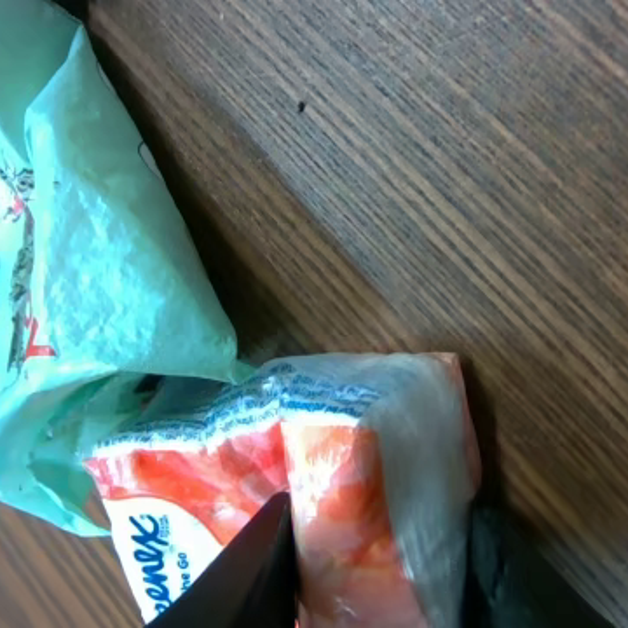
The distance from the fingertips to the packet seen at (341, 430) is 1.3 in.
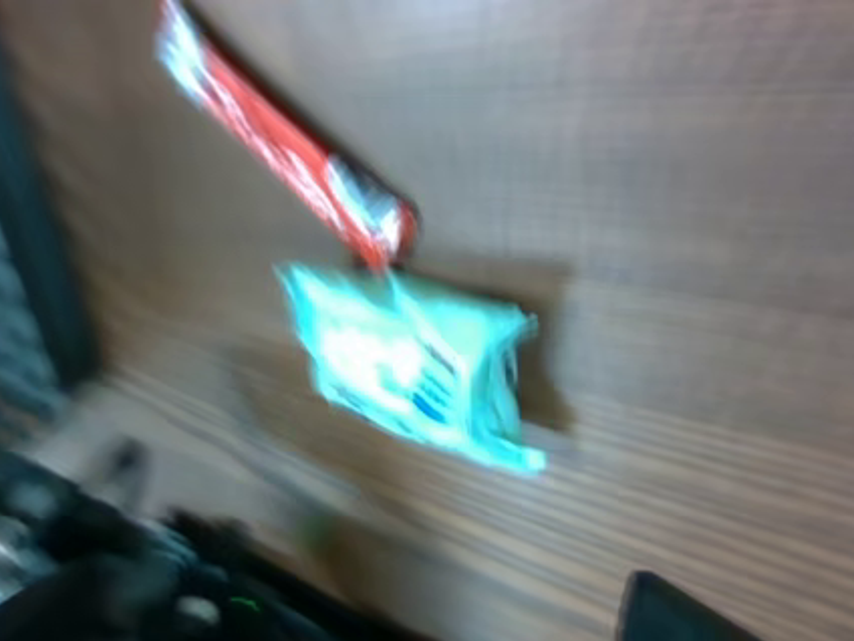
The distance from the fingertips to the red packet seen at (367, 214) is 8.1 in.
